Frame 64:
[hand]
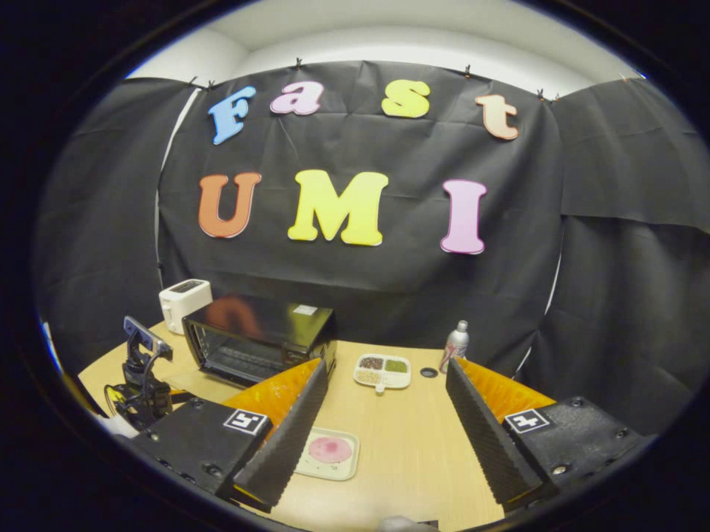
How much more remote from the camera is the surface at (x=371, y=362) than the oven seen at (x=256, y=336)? Approximately 0.211 meters.
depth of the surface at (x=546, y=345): Estimated at 0.622 meters.
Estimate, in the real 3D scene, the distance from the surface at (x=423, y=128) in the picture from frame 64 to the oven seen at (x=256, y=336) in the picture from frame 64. About 0.929 meters apart.
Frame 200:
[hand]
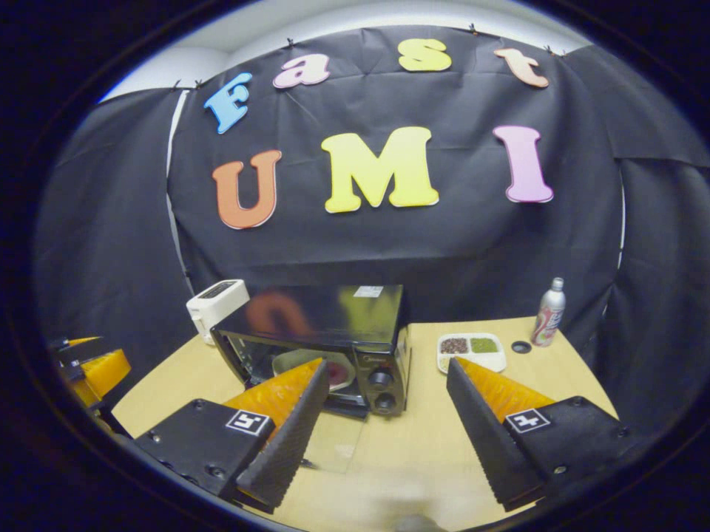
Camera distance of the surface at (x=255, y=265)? Around 0.842 meters.
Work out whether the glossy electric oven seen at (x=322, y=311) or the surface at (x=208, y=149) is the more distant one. The surface at (x=208, y=149) lies farther out.
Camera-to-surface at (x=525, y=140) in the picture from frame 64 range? Approximately 0.627 meters.
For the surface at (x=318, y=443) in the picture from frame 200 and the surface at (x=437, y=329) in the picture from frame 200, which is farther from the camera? Probably the surface at (x=437, y=329) in the picture from frame 200.
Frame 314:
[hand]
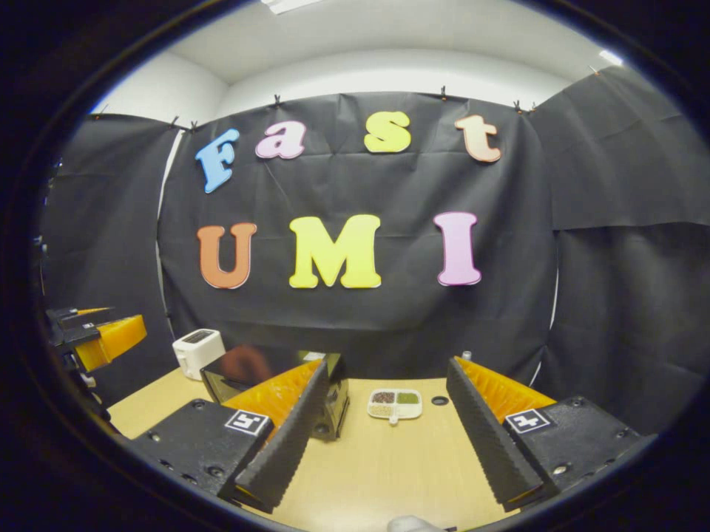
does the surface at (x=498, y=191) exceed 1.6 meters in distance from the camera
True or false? False
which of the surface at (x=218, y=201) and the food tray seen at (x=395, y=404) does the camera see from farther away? I think the surface at (x=218, y=201).
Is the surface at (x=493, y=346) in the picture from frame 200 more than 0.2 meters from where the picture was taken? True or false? True
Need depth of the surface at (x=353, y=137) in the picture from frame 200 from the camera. 0.636 meters, roughly.
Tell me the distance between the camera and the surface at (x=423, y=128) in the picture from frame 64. The depth is 0.733 meters.
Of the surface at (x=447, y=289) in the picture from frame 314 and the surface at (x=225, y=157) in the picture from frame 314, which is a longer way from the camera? The surface at (x=225, y=157) in the picture from frame 314 is deeper.
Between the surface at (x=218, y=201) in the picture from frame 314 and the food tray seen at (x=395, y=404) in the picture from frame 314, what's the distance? 1.159 meters or so.
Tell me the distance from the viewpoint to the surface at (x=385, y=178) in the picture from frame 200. 0.651 meters.
